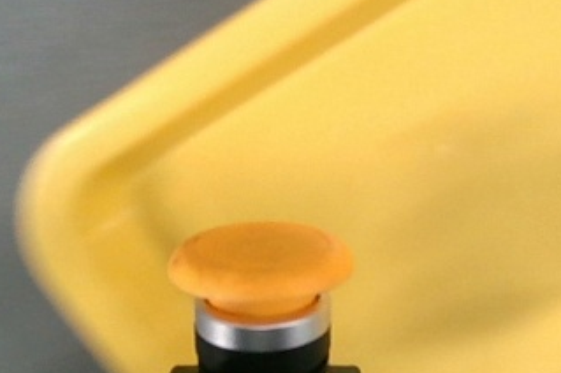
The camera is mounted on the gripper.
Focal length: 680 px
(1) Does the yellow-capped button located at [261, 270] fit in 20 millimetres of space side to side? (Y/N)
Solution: N
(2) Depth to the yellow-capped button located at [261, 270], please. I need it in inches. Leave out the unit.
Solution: 5.3
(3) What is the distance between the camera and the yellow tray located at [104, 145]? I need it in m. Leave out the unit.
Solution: 0.202
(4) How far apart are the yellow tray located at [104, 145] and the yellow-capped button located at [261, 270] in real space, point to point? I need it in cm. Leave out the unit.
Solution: 8.7
